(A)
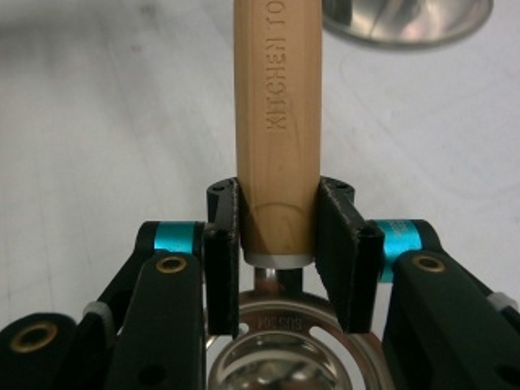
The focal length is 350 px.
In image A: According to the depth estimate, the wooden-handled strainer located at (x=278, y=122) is 9 centimetres from the camera.
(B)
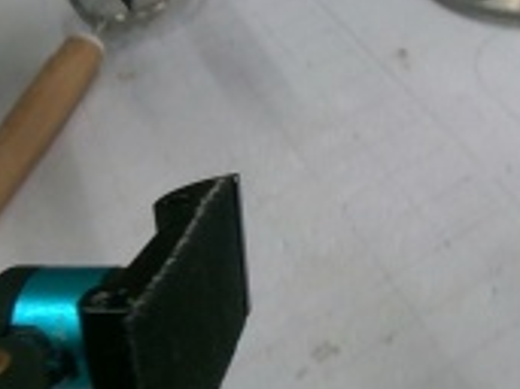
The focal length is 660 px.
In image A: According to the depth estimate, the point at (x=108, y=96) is 27 centimetres from the camera.
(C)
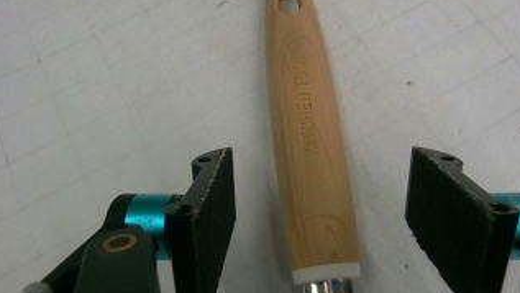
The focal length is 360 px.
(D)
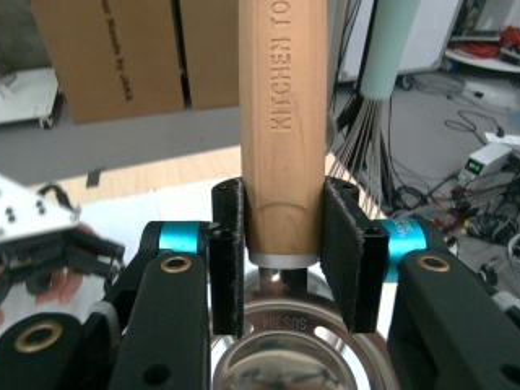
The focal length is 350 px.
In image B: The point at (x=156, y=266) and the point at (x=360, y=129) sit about 20 centimetres from each other.
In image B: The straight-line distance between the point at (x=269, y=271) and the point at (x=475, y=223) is 8 centimetres.
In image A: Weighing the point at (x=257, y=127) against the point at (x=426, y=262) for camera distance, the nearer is the point at (x=426, y=262).
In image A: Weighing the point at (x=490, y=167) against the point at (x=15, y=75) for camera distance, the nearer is the point at (x=490, y=167).
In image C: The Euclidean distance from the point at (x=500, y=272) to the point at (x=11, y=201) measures 15 centimetres.
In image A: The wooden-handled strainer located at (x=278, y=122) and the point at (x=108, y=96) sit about 22 centimetres from each other.
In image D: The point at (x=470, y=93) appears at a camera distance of 218 centimetres.
